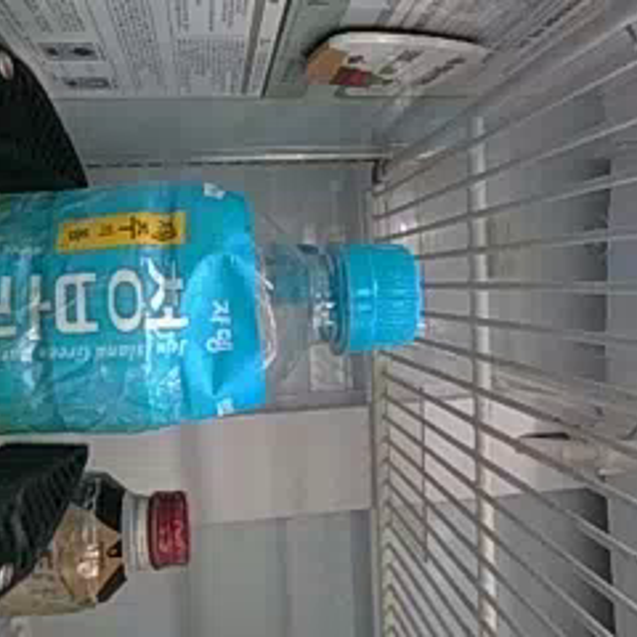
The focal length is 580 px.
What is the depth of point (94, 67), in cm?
23.9
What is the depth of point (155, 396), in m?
0.132
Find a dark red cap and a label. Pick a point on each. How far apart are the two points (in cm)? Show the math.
Dark red cap: at (168, 516), depth ≈ 28.9 cm
Label: at (9, 322), depth ≈ 12.5 cm
Difference in the image plane ≈ 9.9 cm
Depth difference = 28.9 − 12.5 = 16.4 cm
Total distance = √(difference in the image plane² + depth difference²) = √(9.9² + 16.4²) = 19.2 cm
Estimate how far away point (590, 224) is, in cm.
47.6
